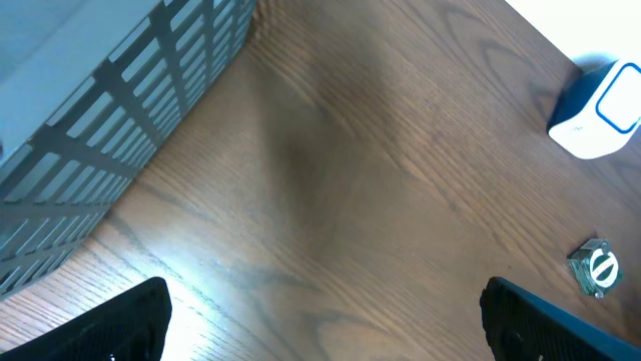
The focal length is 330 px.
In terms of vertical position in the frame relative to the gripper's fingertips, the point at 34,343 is further down.
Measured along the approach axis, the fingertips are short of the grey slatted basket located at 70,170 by 3.8 inches.
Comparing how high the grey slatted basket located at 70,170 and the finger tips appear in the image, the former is higher.
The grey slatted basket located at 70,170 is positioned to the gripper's left.
